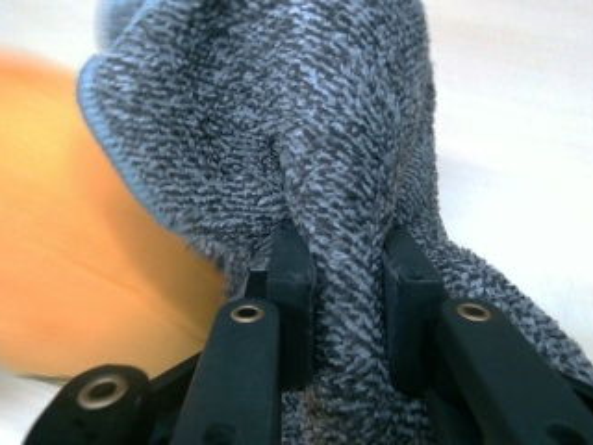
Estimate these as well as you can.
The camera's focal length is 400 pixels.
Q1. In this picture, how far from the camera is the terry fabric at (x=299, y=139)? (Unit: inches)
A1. 3.2 inches

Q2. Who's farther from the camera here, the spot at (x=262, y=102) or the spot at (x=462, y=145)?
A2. The spot at (x=462, y=145)

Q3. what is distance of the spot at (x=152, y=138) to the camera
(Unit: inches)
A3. 3.6 inches

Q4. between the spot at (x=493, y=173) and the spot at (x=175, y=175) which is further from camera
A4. The spot at (x=493, y=173)

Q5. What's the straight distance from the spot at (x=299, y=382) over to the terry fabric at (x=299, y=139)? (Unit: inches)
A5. 1.9 inches

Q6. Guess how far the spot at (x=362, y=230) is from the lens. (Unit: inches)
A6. 3.2 inches

